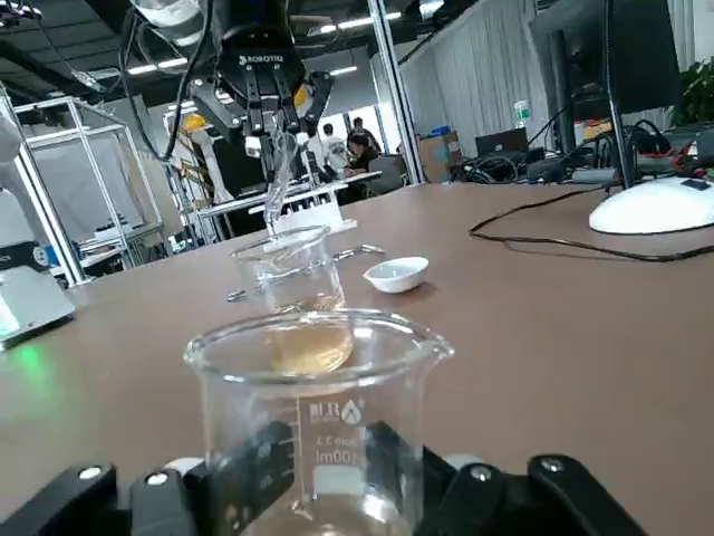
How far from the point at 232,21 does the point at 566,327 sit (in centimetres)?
38.3

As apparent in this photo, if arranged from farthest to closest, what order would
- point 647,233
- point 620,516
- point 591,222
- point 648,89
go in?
point 648,89
point 591,222
point 647,233
point 620,516

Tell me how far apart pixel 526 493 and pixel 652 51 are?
108.9 cm

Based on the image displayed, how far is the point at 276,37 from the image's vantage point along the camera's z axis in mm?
404

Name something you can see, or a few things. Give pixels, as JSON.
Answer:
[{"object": "amber beaker", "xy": [292, 303]}, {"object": "tube", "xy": [279, 183]}]

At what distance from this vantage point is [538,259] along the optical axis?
0.448m

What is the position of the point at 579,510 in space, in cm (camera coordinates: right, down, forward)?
(4.3, 4.7, 8.4)

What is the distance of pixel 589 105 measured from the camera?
112.7 centimetres

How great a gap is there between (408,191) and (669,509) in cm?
129.7

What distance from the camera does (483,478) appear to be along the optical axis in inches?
3.92

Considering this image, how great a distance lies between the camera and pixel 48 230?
1287 mm

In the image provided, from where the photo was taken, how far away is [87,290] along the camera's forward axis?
1.113 metres

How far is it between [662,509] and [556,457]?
0.296ft

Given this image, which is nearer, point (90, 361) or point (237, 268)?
point (90, 361)

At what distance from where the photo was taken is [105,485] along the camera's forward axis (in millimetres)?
97

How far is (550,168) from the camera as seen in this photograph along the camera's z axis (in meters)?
0.992

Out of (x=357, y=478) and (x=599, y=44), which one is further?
(x=599, y=44)

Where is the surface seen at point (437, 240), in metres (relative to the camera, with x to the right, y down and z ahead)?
(0.117, -0.043, 0.639)
